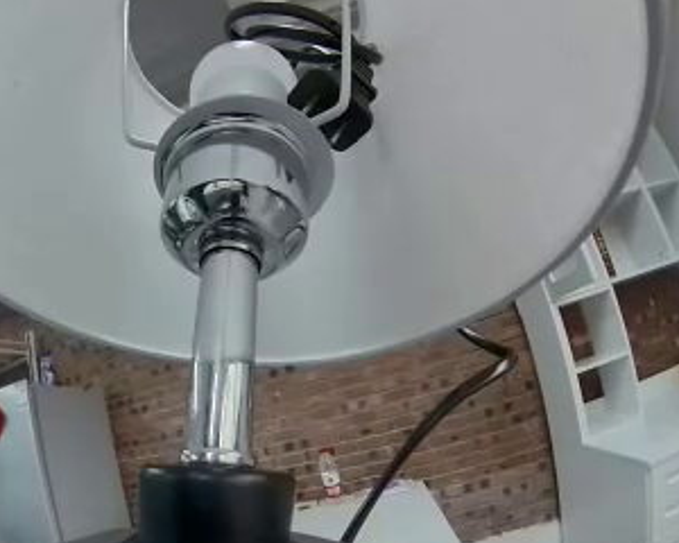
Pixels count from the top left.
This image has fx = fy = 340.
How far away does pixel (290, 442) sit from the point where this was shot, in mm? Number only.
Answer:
1404
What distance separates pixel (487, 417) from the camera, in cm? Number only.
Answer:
141.6
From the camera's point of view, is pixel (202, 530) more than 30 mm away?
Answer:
Yes
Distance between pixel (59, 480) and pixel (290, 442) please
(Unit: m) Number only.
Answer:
1.063
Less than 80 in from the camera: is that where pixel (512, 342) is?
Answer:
Yes
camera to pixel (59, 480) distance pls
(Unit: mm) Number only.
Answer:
912
